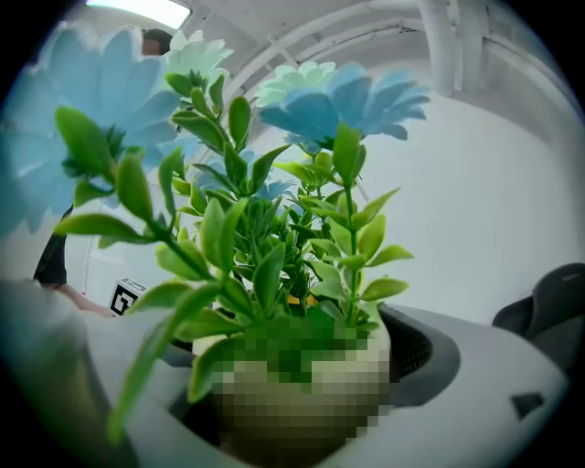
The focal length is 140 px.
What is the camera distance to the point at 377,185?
49.1cm

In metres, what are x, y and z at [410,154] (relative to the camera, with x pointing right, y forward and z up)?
(0.480, 0.414, 0.322)

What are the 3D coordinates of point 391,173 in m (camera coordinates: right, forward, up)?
(0.396, 0.461, 0.240)

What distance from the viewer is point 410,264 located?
37.1cm

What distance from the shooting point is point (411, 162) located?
0.411 meters

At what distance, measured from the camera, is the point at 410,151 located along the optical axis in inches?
16.33

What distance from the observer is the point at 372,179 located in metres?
0.510

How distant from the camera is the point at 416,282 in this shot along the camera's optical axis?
0.346 meters

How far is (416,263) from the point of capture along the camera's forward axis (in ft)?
1.179

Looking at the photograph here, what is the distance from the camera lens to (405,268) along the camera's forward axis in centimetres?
37.9

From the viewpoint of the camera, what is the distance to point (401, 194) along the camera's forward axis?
0.428m
